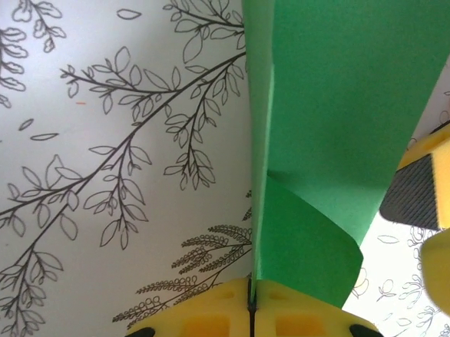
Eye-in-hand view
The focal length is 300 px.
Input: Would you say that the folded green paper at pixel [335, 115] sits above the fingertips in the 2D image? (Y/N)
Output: Y.
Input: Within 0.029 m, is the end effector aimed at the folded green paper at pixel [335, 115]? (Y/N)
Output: N
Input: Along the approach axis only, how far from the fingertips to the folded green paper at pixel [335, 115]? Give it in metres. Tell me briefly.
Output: The folded green paper at pixel [335, 115]: 0.038 m.
